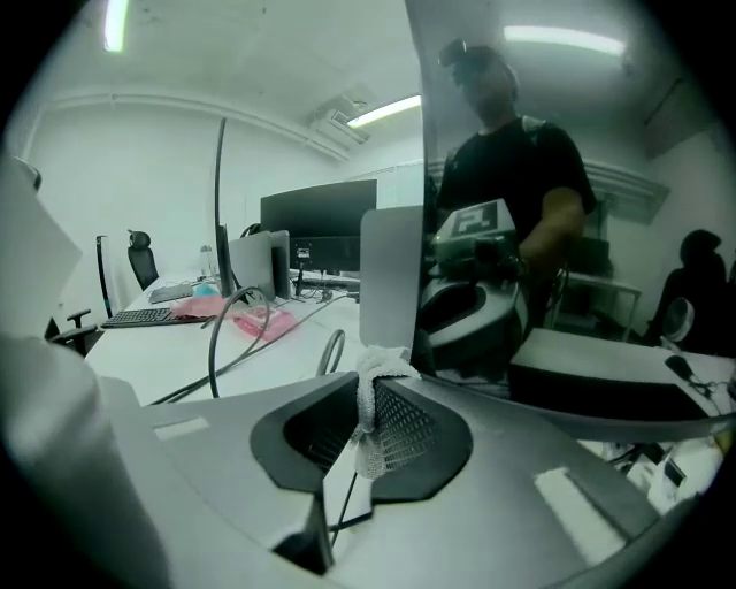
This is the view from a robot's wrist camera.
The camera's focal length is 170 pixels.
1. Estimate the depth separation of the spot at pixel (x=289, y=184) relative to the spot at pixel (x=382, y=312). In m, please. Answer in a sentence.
With the spot at pixel (x=382, y=312) set to zero depth, the spot at pixel (x=289, y=184) sits at 2.288m.
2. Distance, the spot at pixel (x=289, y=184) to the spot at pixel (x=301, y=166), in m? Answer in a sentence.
The distance of the spot at pixel (x=289, y=184) from the spot at pixel (x=301, y=166) is about 0.470m.
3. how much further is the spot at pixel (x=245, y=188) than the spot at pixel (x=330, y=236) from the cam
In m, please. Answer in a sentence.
The spot at pixel (x=245, y=188) sits deeper in the scene than the spot at pixel (x=330, y=236), by 1.307m.
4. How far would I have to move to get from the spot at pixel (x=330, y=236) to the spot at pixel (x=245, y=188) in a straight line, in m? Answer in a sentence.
The spot at pixel (x=330, y=236) and the spot at pixel (x=245, y=188) sit about 2.427m from each other.
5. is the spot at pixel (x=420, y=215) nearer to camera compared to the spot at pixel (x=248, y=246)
Yes
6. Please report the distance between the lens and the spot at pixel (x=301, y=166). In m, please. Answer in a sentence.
Looking through the camera, the spot at pixel (x=301, y=166) is about 2.651m away.
